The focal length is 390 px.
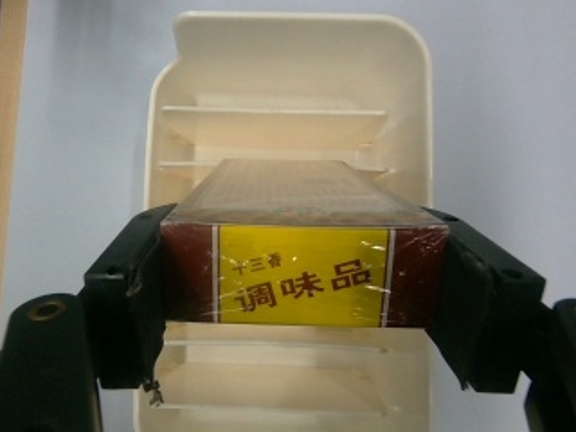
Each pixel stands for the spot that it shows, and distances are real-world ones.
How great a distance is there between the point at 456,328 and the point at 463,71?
25.9 centimetres

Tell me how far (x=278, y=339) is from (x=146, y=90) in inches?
7.70

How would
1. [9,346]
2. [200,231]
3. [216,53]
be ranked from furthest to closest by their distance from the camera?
1. [216,53]
2. [200,231]
3. [9,346]

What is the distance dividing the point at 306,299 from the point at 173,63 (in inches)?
7.25

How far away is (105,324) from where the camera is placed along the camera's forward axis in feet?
0.220

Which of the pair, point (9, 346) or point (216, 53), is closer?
point (9, 346)

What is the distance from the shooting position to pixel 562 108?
0.291 metres

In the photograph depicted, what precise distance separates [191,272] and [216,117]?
0.510 feet

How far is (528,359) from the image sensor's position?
0.245 feet

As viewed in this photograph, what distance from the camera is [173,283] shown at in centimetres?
8.1

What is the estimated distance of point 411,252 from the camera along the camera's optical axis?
8.2cm

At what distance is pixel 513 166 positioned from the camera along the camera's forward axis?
286mm

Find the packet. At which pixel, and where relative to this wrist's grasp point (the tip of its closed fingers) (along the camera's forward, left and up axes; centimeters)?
(301, 274), offset (-3.3, -0.4, -0.5)

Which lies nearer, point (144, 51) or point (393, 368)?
point (393, 368)

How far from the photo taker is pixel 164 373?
0.778ft

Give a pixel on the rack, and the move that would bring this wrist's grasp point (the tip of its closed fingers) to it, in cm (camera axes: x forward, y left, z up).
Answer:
(290, 81), offset (12.6, -0.3, 8.8)

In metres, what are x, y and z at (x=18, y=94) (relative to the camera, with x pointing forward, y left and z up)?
(0.270, 0.198, 0.090)

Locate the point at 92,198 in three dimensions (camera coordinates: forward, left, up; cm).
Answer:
(26.2, 13.6, 1.2)

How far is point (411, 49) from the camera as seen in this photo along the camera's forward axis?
191mm
